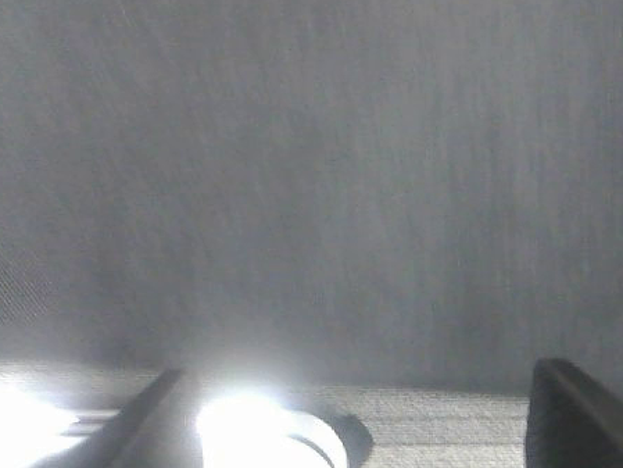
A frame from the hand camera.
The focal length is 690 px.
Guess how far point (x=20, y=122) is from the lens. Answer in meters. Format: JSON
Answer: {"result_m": 0.360}
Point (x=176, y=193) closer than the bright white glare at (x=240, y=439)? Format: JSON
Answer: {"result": true}
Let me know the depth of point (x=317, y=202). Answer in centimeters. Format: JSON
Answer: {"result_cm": 33.7}
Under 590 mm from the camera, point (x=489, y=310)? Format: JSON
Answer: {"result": true}
